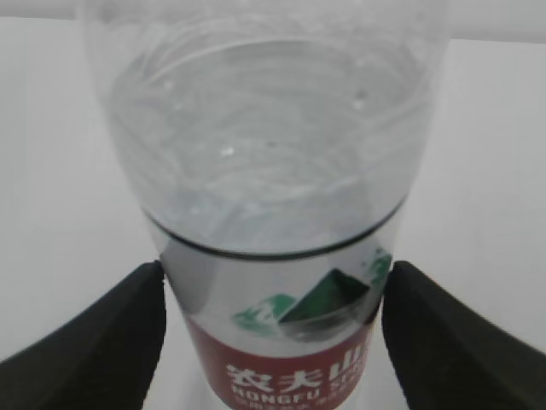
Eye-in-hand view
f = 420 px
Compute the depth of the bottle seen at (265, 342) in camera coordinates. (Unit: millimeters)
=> 98 millimeters.
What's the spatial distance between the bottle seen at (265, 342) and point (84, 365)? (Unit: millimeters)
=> 40 millimeters.
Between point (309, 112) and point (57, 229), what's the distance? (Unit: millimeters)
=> 187 millimeters.
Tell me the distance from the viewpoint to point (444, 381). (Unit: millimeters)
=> 83 millimeters.
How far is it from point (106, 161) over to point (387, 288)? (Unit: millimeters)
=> 231 millimeters.
